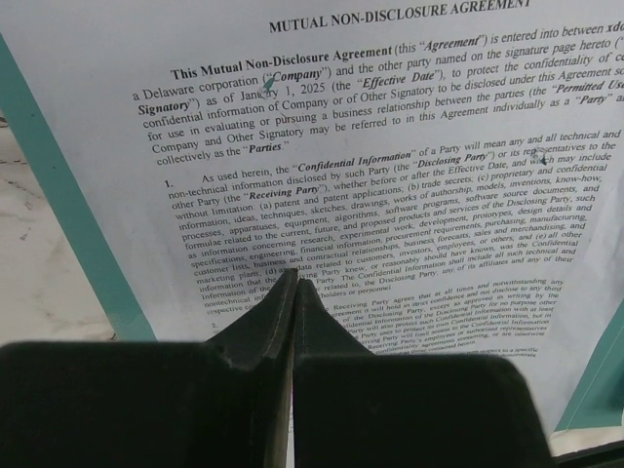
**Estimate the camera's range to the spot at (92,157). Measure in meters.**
0.120 m

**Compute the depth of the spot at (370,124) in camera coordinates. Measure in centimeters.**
12.4 cm

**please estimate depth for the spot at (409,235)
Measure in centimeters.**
15.2 cm

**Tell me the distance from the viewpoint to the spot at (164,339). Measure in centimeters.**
16.8 cm

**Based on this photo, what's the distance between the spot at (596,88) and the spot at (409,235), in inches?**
3.1 in

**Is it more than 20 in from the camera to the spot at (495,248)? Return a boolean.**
false

